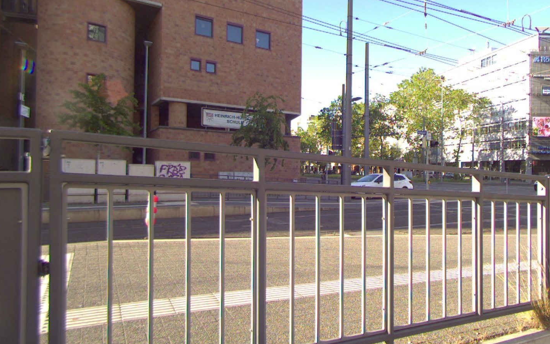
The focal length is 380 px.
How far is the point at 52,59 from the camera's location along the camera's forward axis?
2644 cm

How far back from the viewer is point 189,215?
36.2ft

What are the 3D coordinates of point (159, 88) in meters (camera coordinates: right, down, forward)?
(-8.38, -5.90, 28.89)

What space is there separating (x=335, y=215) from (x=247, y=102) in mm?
16295

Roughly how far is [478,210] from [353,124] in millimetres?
56325

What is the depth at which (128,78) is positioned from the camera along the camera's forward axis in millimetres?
29380

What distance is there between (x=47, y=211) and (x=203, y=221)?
12.3 feet

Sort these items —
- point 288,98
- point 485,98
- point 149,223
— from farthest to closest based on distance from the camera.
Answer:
point 485,98 > point 288,98 > point 149,223

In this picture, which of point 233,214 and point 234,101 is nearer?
point 233,214

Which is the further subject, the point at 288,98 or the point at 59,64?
the point at 288,98

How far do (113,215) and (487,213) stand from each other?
1120 cm

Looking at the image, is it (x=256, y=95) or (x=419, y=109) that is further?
(x=419, y=109)

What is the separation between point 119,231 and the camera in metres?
8.47

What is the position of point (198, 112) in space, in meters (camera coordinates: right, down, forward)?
(-7.06, -5.39, 36.31)

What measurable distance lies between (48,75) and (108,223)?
69.8ft

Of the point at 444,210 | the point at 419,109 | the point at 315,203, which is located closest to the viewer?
the point at 444,210

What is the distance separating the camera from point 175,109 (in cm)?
2965

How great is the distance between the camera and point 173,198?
1373 cm

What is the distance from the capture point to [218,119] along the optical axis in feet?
102

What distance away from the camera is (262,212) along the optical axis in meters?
12.0

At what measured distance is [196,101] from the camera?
30.5 metres

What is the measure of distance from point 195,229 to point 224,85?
78.8ft

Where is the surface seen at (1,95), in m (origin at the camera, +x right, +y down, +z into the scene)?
(-23.99, -6.54, 36.26)
